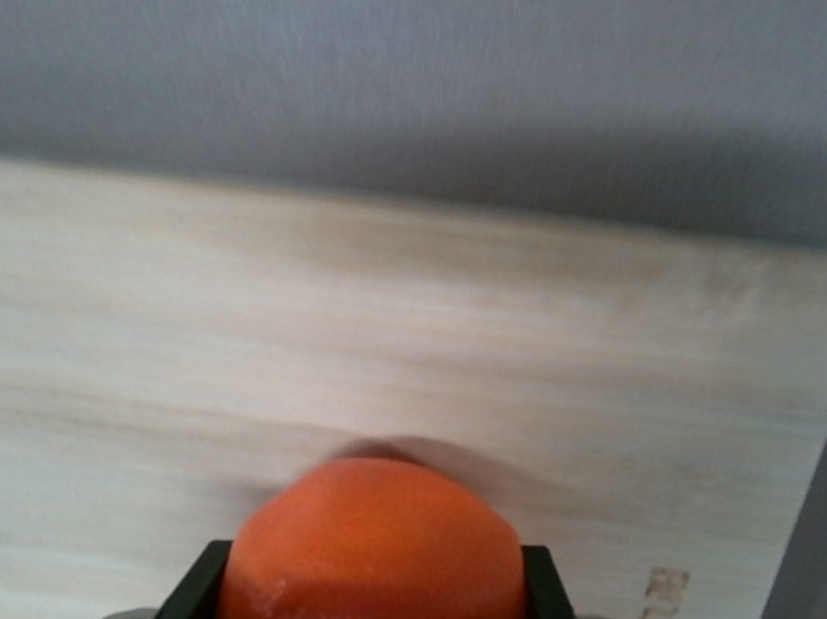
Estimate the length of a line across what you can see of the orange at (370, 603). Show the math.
Actual size ≈ 6.1 cm
Opposite edges: (220, 603), (524, 603)
Apparent size = 524 - 220 = 304 px
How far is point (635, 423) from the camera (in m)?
0.160
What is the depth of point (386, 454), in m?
0.168
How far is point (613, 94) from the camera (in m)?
0.148
